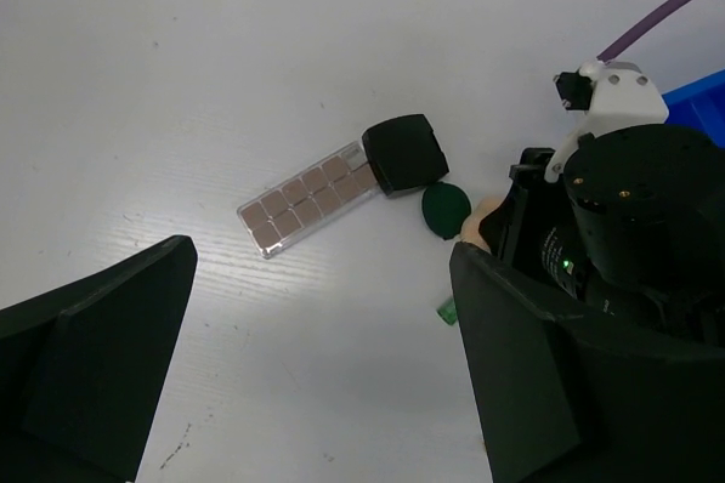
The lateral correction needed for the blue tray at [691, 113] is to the right.
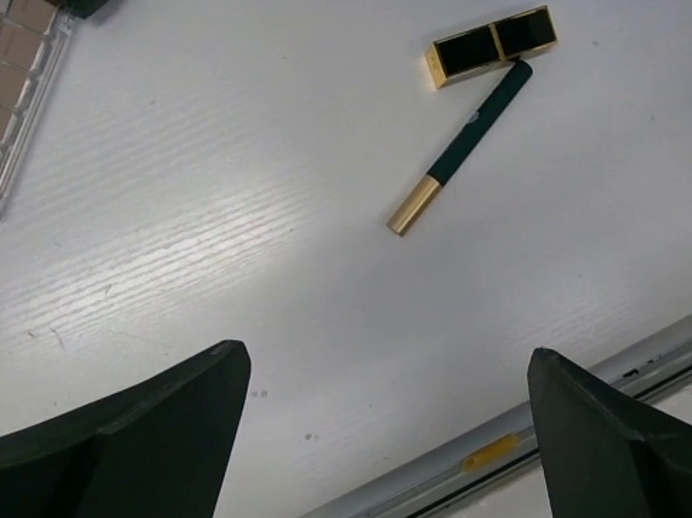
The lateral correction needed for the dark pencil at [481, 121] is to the right.
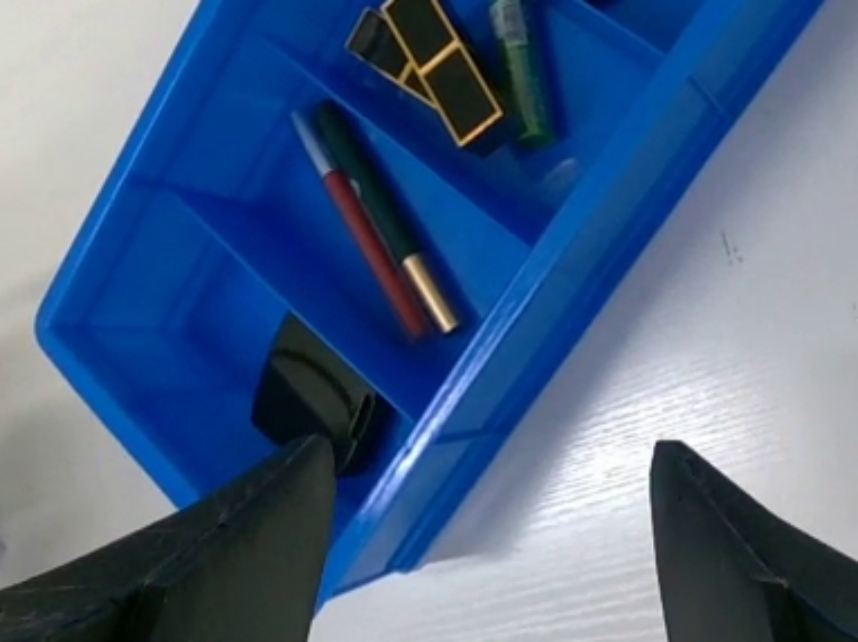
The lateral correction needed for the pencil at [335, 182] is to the left.
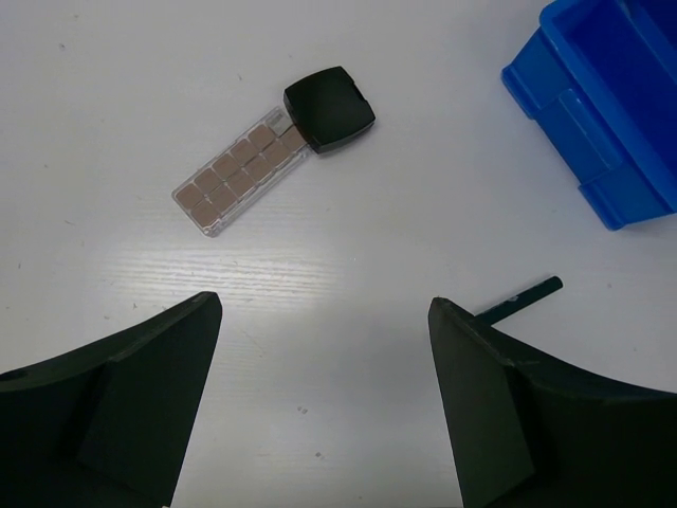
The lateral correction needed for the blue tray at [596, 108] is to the right.
